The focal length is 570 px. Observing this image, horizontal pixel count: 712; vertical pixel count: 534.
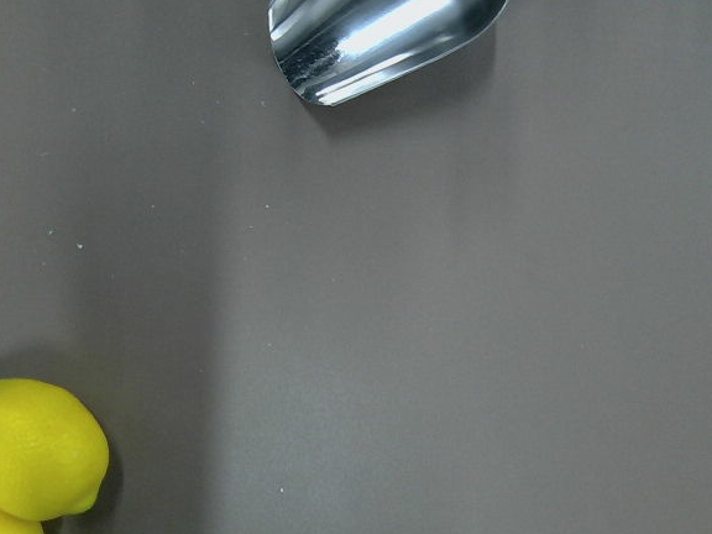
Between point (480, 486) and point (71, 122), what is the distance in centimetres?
34.6

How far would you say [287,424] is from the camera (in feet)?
1.200

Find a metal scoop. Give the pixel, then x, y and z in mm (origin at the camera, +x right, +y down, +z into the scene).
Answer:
(380, 30), at (14, -137, 330)

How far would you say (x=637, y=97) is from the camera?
1.187 ft

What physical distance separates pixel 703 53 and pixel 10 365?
0.479m

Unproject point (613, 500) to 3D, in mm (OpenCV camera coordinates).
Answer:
(169, 153, 379)

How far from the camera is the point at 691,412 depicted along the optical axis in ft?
1.238

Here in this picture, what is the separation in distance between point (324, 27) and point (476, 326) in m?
0.205

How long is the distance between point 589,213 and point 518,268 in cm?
5.7

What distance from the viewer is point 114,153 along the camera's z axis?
35.0cm

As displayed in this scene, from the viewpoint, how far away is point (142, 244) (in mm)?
354

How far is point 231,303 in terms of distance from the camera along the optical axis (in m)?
0.359

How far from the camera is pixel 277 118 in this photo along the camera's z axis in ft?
1.157

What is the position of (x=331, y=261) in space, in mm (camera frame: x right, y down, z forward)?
(-15, -4, 360)

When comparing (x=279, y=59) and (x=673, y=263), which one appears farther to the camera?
(x=673, y=263)

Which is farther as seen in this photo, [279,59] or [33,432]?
[279,59]

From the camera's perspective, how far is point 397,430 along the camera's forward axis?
36.9 centimetres
